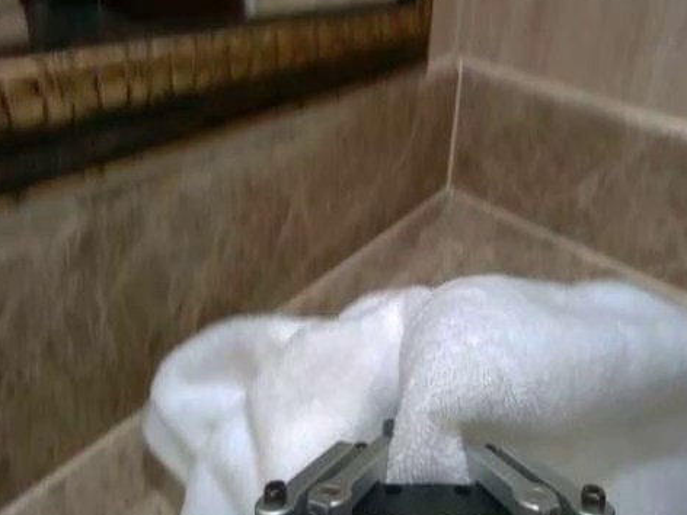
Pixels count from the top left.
<question>How far back from the lens is the spot at pixel [435, 249]?</question>
<answer>About 0.488 meters.</answer>
<question>Please determine whether the spot at pixel [137, 501] is closer to the camera than the spot at pixel [524, 133]. True or false?</question>
<answer>True.</answer>
<question>Identify the one closer to the camera: the spot at pixel [451, 50] or the spot at pixel [380, 280].</question>
<answer>The spot at pixel [380, 280].</answer>
<question>Could you estimate how far the spot at pixel [491, 122] is from the camera?</question>
<answer>About 0.526 meters.</answer>
<question>Estimate, in the real 3D scene, the distance from the spot at pixel [380, 280] to the spot at pixel [451, 50].</question>
<answer>About 0.231 meters.</answer>
<question>Report the depth value at the spot at pixel [465, 130].</question>
<answer>About 0.549 meters.</answer>
